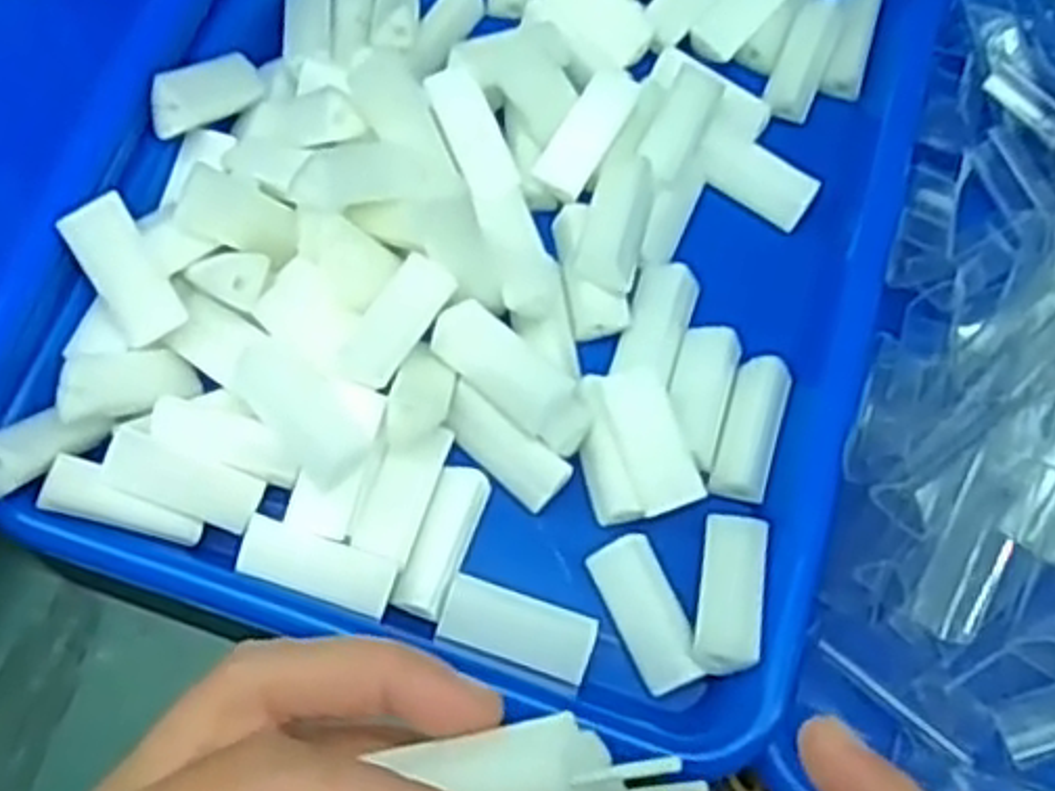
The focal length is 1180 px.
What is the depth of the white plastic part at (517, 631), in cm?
35.1
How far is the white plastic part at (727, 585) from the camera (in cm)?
34.7
